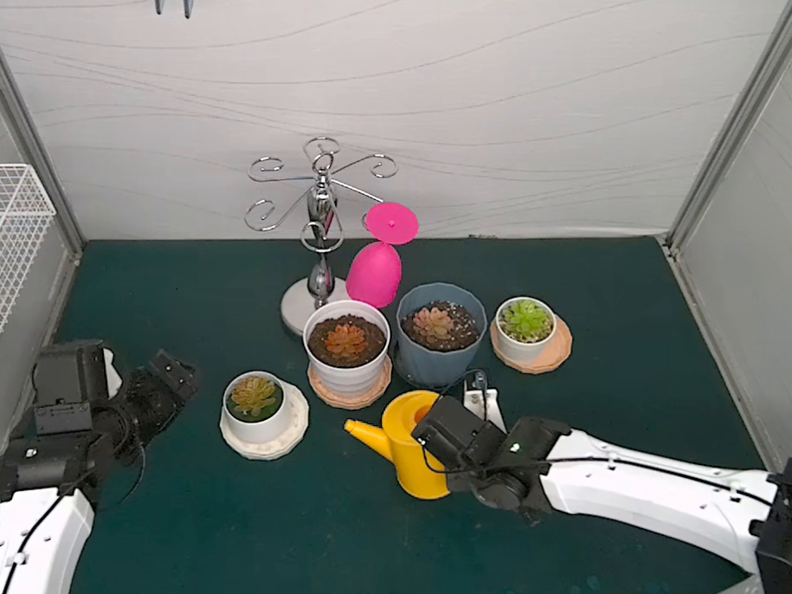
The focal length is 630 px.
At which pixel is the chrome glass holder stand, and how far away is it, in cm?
(319, 195), 91.0 cm
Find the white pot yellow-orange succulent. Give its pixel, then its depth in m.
(256, 403), 0.921 m
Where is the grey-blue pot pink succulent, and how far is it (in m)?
(438, 326), 0.980 m
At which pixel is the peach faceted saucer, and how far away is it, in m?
(560, 346), 1.079 m
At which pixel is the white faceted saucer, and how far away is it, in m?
(297, 425), 0.983 m
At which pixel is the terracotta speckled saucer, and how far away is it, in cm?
(343, 403), 99.8 cm
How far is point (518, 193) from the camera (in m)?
1.200
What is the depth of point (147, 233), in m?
1.287
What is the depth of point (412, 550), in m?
0.866
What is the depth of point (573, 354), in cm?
106.1
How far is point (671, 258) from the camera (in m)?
1.250
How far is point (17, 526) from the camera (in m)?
0.486
